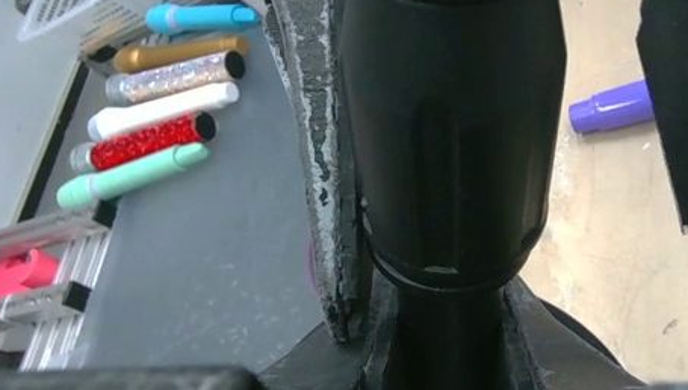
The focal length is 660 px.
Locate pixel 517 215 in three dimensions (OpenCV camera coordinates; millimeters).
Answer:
(21, 3, 79)

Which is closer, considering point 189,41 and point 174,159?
point 174,159

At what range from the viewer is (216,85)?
2.780 ft

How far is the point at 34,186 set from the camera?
9.106 feet

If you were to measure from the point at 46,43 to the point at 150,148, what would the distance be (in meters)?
0.502

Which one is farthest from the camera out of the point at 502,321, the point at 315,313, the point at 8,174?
the point at 8,174

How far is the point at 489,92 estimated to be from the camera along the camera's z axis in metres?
0.064

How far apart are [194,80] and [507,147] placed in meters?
0.838

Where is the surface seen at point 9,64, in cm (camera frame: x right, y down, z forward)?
(-129.9, -52.3, 282.7)

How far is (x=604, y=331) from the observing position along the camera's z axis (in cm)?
44.7

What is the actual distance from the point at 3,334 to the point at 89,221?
26.8 cm

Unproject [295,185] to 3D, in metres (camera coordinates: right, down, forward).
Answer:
(-0.048, -0.011, 0.710)

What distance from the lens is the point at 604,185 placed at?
497mm

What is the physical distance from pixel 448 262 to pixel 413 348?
2.5 centimetres

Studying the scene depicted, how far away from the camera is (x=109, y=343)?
76.9cm

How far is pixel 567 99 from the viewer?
21.99 inches

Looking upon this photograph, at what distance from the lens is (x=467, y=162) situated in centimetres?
7.0

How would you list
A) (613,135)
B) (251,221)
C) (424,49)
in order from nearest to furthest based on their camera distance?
(424,49), (613,135), (251,221)

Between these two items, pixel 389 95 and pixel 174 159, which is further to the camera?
pixel 174 159

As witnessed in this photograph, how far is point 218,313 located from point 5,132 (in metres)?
2.382

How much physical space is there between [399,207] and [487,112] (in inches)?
0.74

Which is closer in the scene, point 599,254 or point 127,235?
point 599,254

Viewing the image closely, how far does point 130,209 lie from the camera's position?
0.873 metres
